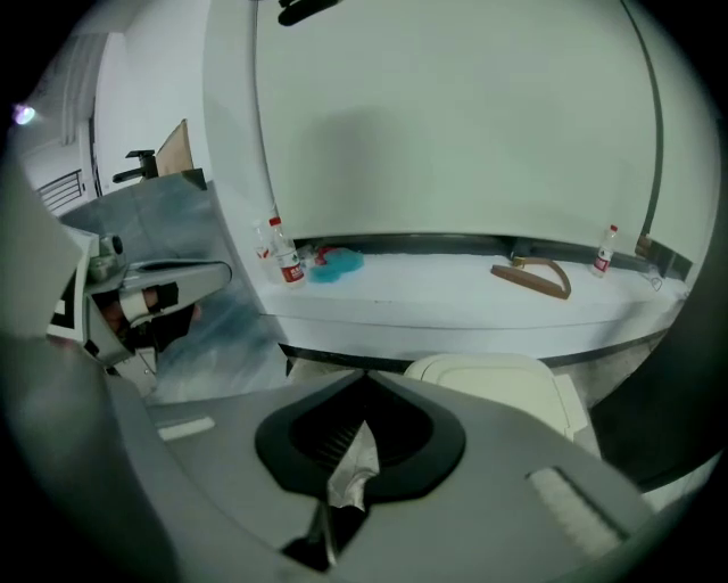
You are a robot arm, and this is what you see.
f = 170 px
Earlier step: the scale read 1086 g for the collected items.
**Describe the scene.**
A fisheye view shows a white ledge below a large pale panel, with red-capped plastic bottles, a crumpled blue item and a brown strap-like object on it. Grey gripper hardware fills the bottom of the view, and another piece of robotic equipment is on the left.

**Which is at a greater distance from the camera, the blue cloth @ 338,265 or the spot @ 501,382?**
The blue cloth.

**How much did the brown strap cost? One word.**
Unknown

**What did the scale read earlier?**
1086 g

**Determine the distance from the spot @ 501,382 to the blue cloth @ 338,265. A rough figure will do.**
21 in.

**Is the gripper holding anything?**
It's hard to be sure, but a pointed, silvery piece is visible at the gripper's dark centre.

**Check whether the distance from the camera to the surface at 236,309 is below 10 in. Return a boolean.**
False

